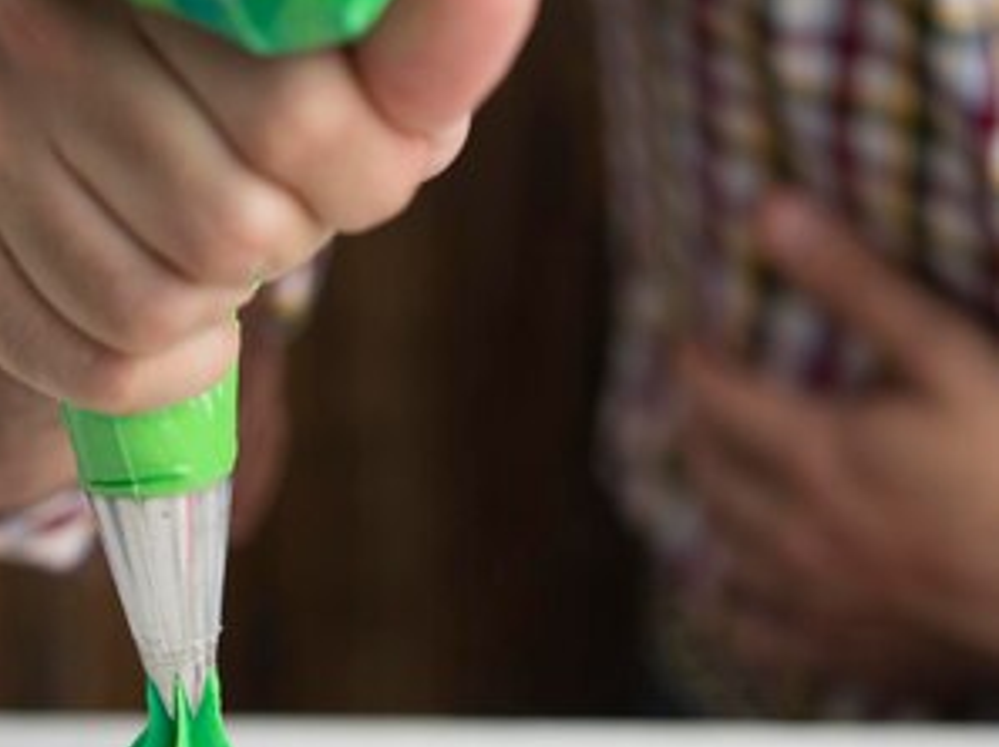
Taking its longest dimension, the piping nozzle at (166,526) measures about 5.1 centimetres.
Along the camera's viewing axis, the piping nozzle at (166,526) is 71.3 centimetres out.
